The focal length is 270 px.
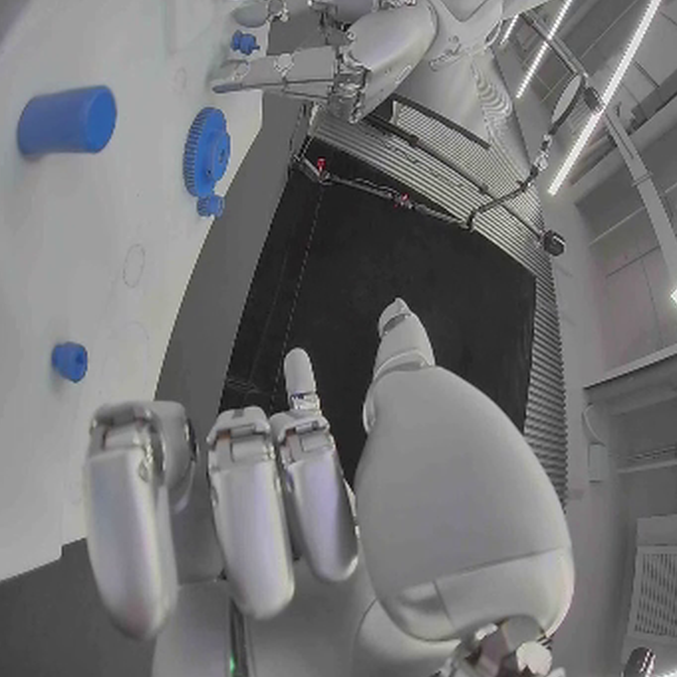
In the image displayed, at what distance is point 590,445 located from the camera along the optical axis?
4.550 feet

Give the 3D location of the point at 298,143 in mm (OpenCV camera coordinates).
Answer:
(-126, -453, 718)

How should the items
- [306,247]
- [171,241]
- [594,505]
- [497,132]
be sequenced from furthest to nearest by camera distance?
[497,132] → [594,505] → [306,247] → [171,241]

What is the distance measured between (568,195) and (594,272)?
0.82m

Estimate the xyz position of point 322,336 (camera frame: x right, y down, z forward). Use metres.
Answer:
(-0.059, -0.006, 0.997)

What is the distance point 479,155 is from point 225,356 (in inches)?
83.20

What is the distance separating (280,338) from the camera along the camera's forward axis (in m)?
0.99

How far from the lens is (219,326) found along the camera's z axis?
0.43 m

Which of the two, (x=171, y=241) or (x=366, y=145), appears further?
(x=366, y=145)

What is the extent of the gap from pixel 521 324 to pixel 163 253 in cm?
151.8

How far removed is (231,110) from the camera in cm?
22.8

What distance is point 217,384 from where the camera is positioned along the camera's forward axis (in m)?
0.49

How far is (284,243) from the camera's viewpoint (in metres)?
1.01

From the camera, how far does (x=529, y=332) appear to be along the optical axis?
1.24 meters

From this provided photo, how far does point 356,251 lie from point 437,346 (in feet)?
1.52

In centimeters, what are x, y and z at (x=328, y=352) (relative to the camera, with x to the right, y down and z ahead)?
(-3.7, 4.1, 99.5)

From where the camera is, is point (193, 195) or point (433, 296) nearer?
point (193, 195)

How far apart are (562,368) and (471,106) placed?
1.72m

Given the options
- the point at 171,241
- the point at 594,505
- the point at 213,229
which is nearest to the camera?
the point at 171,241

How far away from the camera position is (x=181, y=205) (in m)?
0.20

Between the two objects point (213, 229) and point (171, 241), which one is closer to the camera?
point (171, 241)

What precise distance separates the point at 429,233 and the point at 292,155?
2.283 ft

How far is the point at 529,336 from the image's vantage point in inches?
48.66
